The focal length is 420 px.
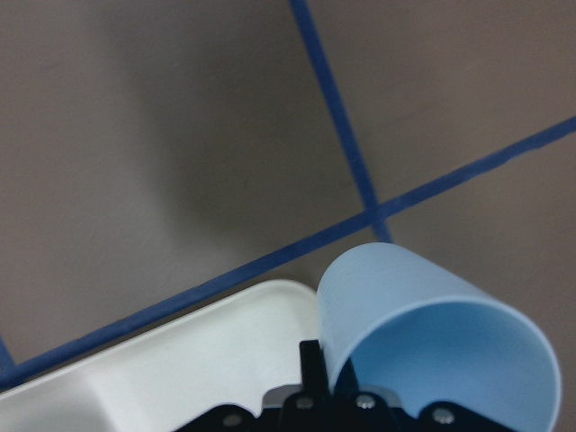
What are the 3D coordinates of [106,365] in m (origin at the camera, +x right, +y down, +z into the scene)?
(-0.113, 0.091, 0.257)

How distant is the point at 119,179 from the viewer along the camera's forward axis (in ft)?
0.814

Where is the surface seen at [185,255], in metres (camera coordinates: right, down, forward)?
(-0.065, 0.023, 0.260)

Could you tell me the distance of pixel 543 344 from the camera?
145 millimetres

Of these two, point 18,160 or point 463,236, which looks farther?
point 463,236

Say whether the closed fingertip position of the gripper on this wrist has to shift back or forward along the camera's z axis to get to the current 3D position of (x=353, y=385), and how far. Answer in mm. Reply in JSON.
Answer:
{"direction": "back", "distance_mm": 35}

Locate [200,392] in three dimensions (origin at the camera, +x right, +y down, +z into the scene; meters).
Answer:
(-0.058, 0.113, 0.268)

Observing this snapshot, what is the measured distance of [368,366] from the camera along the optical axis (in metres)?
0.191

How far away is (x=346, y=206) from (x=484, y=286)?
117mm

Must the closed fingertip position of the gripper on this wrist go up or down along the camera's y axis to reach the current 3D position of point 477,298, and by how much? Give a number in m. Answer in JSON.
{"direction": "up", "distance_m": 0.032}

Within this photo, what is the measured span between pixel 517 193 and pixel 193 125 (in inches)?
8.76

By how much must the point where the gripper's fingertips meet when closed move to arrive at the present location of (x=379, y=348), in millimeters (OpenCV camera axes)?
(29, 4, 35)

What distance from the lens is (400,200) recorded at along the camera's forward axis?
277 mm

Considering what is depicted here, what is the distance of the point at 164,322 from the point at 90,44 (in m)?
0.170

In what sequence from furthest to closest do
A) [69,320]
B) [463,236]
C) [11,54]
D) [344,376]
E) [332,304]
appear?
[463,236] → [69,320] → [11,54] → [332,304] → [344,376]

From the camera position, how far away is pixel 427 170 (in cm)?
27.7

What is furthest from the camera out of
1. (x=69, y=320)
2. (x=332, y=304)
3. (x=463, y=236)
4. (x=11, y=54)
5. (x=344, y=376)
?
(x=463, y=236)

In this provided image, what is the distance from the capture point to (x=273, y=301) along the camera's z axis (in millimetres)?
268

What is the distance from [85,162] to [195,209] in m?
0.069

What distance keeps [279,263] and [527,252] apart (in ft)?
0.584

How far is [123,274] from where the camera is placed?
25.5 cm

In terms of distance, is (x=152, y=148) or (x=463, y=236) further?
(x=463, y=236)

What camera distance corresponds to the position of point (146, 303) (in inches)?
10.21

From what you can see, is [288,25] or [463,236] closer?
[288,25]

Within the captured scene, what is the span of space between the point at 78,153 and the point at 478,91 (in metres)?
0.254

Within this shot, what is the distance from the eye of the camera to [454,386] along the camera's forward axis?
172 mm

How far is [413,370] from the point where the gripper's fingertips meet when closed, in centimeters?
5.1
